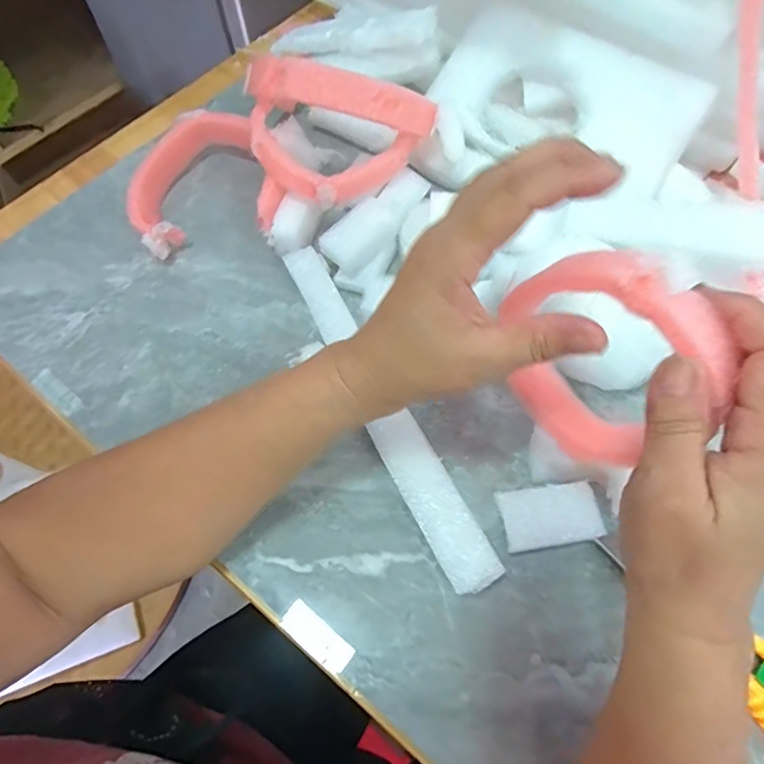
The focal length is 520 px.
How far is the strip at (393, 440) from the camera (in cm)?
32.5
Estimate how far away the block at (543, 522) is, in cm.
28.9
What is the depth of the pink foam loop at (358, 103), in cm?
36.3
